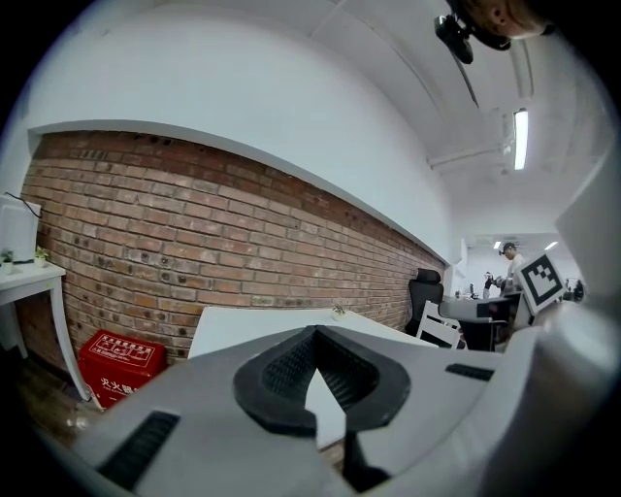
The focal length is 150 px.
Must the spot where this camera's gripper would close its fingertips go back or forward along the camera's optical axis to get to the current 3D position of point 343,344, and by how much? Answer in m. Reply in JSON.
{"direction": "back", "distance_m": 0.032}

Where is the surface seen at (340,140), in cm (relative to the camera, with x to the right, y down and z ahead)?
(16.2, -64.6, 73.1)

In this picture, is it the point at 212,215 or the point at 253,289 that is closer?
the point at 212,215

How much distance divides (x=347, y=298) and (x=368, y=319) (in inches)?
9.22

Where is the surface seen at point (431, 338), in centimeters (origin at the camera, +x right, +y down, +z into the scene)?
(95.8, 71.1, 87.7)

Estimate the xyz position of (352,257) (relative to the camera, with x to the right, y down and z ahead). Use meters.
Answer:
(0.273, 0.050, 0.966)

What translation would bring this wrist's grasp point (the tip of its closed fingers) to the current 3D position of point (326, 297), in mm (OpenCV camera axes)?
(77, 231, 742)

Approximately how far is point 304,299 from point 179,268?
2.002ft

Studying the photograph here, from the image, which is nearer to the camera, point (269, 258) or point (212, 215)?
point (212, 215)

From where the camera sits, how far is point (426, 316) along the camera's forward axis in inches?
35.89

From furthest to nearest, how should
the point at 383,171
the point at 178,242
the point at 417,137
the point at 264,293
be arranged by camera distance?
1. the point at 417,137
2. the point at 383,171
3. the point at 264,293
4. the point at 178,242

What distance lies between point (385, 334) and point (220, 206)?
91.6 centimetres

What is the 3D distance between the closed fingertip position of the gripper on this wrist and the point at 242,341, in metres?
0.402

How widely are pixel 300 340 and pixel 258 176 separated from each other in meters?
0.741

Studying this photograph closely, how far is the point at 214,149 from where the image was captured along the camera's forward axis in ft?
1.721

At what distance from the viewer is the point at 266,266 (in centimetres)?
66.9

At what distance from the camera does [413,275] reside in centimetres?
152.5

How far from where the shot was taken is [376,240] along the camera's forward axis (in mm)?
1113

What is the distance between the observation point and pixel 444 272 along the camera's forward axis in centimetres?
253.7

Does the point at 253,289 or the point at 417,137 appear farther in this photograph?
the point at 417,137

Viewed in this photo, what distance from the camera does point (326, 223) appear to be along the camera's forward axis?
2.797ft

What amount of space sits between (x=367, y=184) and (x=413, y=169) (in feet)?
3.371

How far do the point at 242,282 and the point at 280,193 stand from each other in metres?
0.471

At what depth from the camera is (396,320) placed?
52.53 inches

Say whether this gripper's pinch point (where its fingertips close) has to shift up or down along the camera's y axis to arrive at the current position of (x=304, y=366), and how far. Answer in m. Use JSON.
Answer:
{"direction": "down", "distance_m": 0.026}

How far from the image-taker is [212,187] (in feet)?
1.761

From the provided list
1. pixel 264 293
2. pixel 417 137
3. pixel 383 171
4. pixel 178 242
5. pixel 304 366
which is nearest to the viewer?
pixel 304 366
